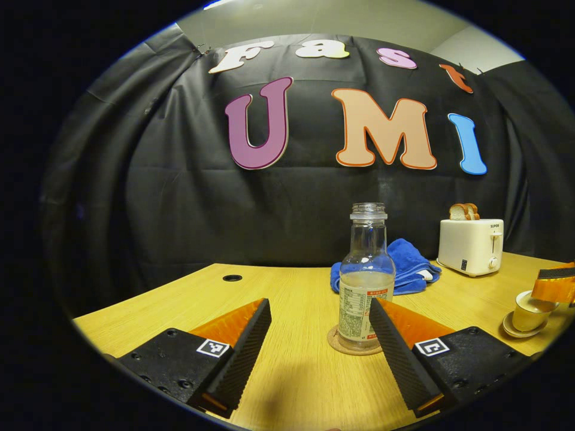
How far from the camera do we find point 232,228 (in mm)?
596

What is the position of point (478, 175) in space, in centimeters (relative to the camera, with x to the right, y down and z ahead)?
(66.6, -17.4, 41.4)

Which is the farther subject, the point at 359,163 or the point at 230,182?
the point at 230,182

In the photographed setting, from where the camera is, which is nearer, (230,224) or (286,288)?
(286,288)

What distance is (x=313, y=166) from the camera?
515 millimetres

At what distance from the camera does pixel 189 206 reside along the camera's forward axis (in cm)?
63.2

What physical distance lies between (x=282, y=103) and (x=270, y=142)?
5.63 inches

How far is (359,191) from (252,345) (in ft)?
1.608

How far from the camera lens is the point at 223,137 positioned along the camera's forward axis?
1.954 ft

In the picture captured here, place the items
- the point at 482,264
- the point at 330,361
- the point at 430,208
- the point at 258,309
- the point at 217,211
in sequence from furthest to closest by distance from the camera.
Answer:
the point at 217,211, the point at 430,208, the point at 482,264, the point at 330,361, the point at 258,309

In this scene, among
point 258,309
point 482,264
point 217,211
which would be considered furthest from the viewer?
point 217,211

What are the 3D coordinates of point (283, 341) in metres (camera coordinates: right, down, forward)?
(-0.016, 0.200, 0.217)

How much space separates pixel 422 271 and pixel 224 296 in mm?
441

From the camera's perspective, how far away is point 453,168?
0.440 meters

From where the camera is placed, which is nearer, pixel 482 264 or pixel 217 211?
pixel 482 264

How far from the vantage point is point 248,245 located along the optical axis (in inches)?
23.08

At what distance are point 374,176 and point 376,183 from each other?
0.024 meters

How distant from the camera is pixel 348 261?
0.620ft

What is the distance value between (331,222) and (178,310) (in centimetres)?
45.0

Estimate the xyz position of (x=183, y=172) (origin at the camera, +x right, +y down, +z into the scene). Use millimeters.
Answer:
(-393, -181, 626)

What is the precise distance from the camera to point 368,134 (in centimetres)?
46.6

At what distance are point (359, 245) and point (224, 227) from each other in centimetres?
50.1

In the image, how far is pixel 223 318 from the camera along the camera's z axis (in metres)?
0.111
